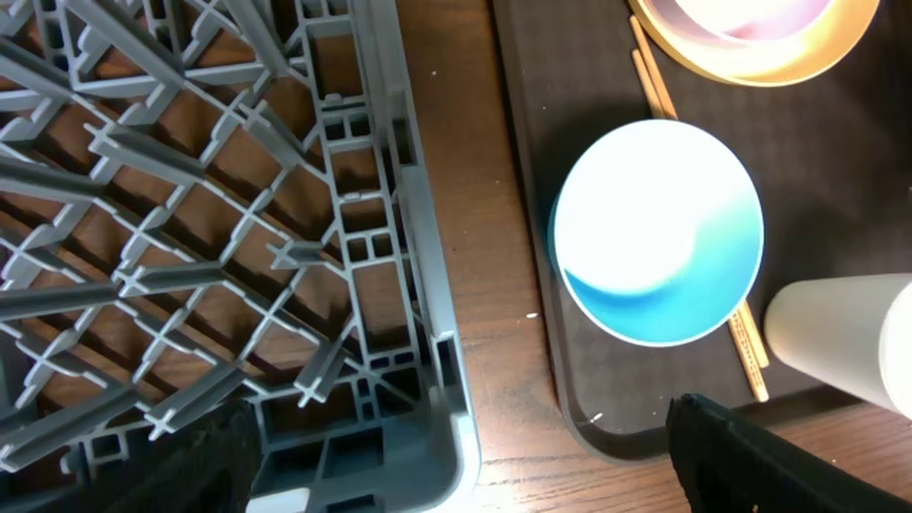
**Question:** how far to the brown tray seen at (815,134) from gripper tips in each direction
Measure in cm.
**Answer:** right: 24.2 centimetres, up: 1.1 centimetres, forward: 24.6 centimetres

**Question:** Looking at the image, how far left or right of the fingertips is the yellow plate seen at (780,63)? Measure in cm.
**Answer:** right: 20.7 centimetres

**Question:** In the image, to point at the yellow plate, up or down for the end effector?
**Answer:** up

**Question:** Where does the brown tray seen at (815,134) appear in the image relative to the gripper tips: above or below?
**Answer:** above

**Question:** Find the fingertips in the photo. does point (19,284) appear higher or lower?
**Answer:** higher

